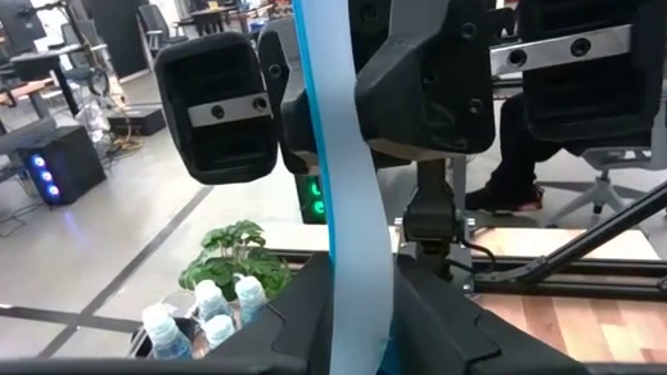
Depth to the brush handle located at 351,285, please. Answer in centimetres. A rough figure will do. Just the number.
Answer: 10
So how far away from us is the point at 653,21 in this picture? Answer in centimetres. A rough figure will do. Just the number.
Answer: 14
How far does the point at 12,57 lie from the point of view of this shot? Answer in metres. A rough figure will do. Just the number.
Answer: 3.33
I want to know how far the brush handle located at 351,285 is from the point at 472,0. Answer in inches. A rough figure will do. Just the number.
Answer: 4
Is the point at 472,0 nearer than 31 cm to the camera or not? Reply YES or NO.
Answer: YES
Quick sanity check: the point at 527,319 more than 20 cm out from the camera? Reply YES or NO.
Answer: YES
